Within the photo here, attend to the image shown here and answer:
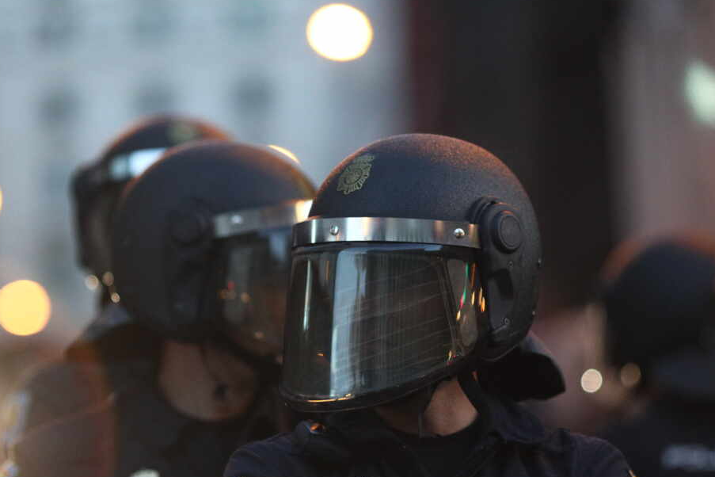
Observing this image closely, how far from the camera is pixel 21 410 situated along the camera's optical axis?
842cm

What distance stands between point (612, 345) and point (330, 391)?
541cm

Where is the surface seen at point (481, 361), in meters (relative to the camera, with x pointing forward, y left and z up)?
(5.97, -0.23, -0.23)

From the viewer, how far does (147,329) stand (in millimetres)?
7975

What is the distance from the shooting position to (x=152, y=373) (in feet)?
26.1

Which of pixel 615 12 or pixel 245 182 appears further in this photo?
pixel 615 12

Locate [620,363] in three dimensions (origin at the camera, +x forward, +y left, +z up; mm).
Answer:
(10872, -894, -424)

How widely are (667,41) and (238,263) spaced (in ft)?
136

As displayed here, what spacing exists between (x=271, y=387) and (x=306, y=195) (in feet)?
1.73

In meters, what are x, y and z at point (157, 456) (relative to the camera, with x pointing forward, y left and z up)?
(7.36, 0.46, -0.50)

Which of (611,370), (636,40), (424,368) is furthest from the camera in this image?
(636,40)

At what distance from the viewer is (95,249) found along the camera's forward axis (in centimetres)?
1005

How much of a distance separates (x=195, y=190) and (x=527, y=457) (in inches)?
85.4

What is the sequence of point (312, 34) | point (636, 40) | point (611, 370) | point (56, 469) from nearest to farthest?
point (56, 469) < point (611, 370) < point (312, 34) < point (636, 40)

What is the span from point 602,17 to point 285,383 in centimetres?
4964

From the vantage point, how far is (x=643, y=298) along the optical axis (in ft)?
35.2

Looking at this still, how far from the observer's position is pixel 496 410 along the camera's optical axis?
5818 millimetres

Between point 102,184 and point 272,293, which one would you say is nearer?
point 272,293

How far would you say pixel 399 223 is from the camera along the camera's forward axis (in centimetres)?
572

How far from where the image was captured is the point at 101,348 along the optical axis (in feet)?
26.9

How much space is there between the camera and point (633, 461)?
9493 mm

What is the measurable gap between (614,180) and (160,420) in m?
47.9
